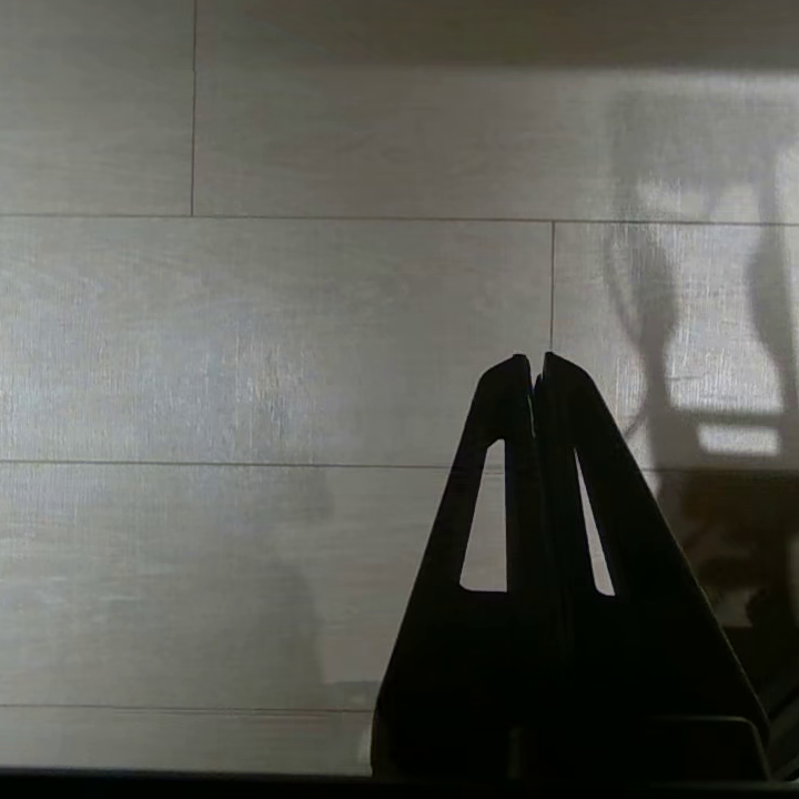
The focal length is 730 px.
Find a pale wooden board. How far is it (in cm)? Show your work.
Pixel: (41, 340)
Edges: (151, 460), (154, 220)
Size in pixels = sqrt((154 - 151)^2 + (460 - 220)^2) = 240 px
Physical size ≈ 19.0 cm
Depth = focal length * physical size / size in pixels = 730 * 19.0 / 240 = 57.8 cm
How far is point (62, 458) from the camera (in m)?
0.575
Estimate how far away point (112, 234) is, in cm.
57.2
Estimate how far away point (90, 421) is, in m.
0.574
